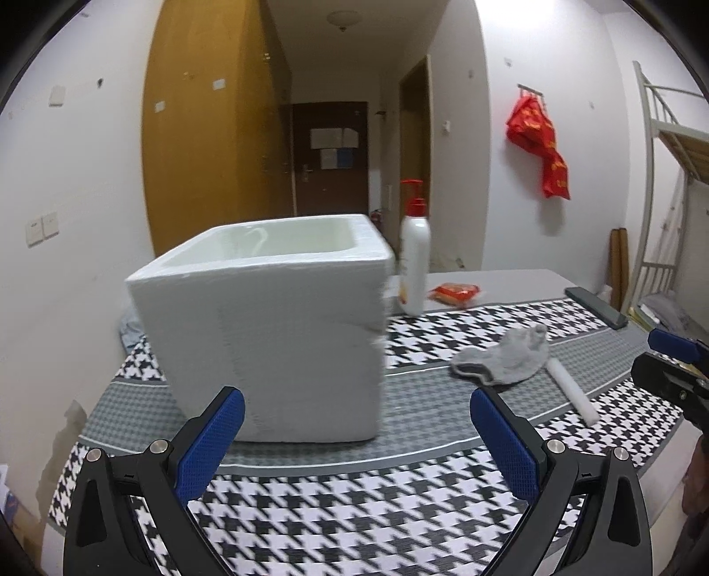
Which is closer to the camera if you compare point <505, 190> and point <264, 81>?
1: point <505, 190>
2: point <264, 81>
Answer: 1: point <505, 190>
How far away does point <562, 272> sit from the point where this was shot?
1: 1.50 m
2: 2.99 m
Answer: 1: 1.50 m
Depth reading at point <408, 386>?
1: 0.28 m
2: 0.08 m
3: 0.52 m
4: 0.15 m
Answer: 1: 0.28 m
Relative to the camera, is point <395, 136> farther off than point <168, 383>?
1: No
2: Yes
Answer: 2: Yes
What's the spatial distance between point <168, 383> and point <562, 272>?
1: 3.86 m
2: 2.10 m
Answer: 2: 2.10 m
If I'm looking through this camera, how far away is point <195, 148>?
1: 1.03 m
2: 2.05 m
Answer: 1: 1.03 m
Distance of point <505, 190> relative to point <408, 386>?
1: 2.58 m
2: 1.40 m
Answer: 2: 1.40 m
